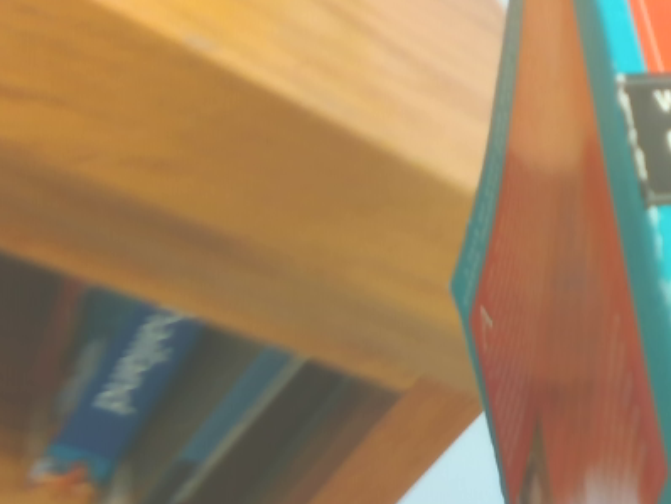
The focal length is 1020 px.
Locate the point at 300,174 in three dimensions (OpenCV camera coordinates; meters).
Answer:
(-0.011, -0.024, 0.315)

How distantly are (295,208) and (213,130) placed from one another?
0.038m

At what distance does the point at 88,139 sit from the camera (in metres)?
0.295

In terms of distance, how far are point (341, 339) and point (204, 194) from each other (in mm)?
83

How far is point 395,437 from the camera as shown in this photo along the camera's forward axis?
1.355 ft

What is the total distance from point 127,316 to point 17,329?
16.7 cm

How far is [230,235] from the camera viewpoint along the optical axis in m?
0.322

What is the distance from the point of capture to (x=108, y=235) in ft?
1.045

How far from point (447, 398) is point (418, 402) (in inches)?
0.46

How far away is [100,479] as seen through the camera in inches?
21.55

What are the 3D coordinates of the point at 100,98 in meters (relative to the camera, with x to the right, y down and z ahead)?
(-0.064, -0.042, 0.289)

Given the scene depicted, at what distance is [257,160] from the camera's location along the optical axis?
12.18 inches

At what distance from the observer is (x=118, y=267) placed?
0.332 meters

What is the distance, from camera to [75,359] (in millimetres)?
551

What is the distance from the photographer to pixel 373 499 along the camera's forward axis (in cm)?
43.6

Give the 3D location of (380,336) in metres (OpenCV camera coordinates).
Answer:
(0.016, 0.030, 0.365)
